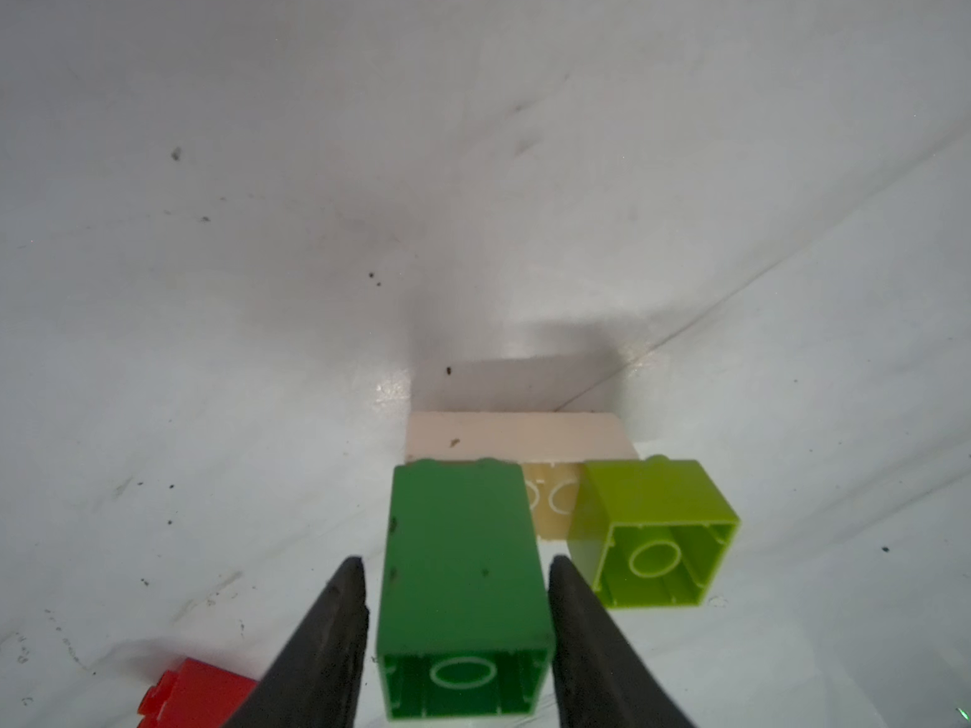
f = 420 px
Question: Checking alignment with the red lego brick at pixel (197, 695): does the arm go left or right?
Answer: left

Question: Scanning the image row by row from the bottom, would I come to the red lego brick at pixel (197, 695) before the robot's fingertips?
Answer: yes

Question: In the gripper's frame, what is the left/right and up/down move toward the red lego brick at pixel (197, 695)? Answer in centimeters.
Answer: left by 11cm, down by 12cm

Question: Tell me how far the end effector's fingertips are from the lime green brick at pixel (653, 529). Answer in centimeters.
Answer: around 5cm

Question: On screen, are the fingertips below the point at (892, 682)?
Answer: no

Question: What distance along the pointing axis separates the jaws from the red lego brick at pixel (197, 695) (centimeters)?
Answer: around 3cm

